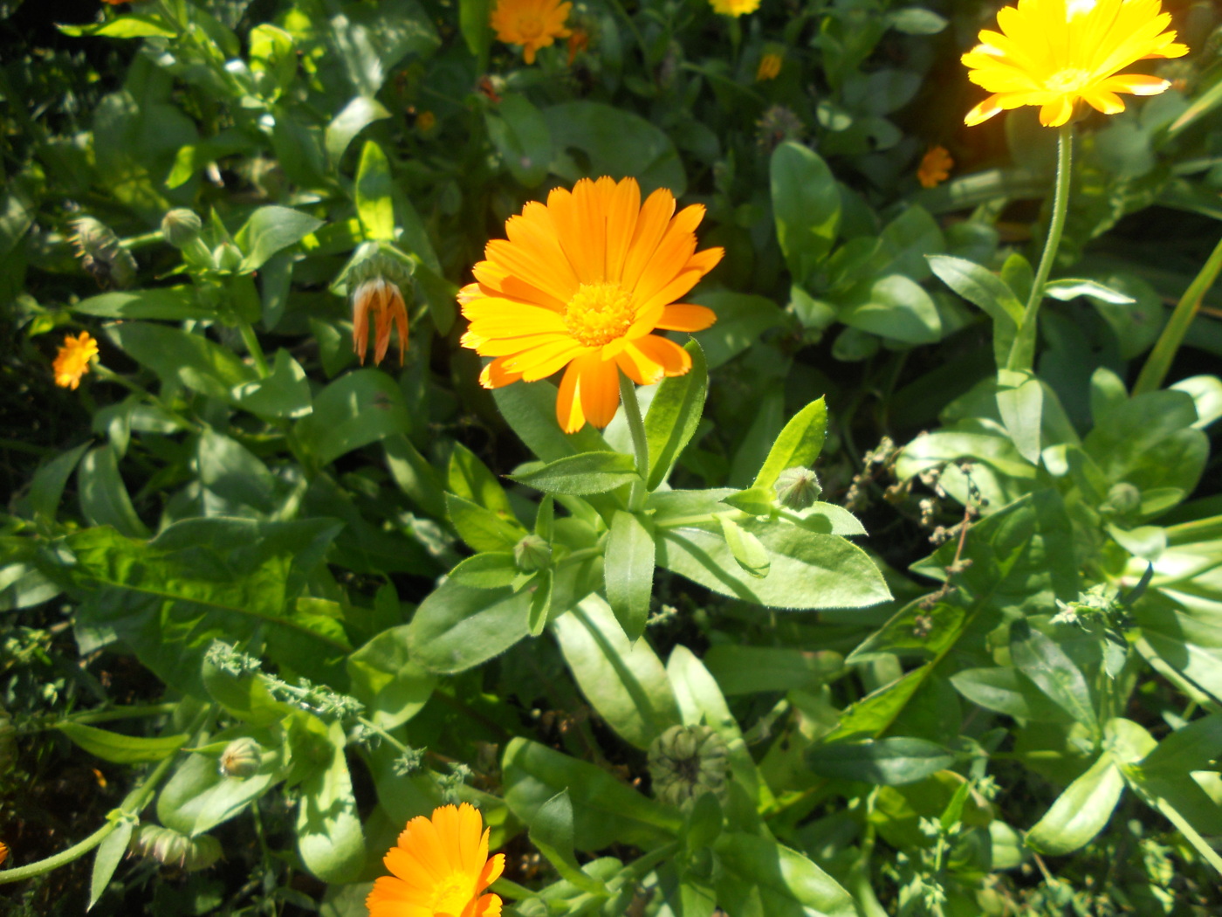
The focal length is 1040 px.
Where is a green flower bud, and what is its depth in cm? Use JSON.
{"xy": [176, 847], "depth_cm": 28.4}
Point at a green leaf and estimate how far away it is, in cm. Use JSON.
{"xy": [201, 592], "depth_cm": 31.4}
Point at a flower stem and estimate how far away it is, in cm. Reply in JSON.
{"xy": [1047, 257], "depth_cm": 28.0}
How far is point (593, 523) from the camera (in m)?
0.304
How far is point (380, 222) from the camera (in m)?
0.326
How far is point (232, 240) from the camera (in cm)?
33.1
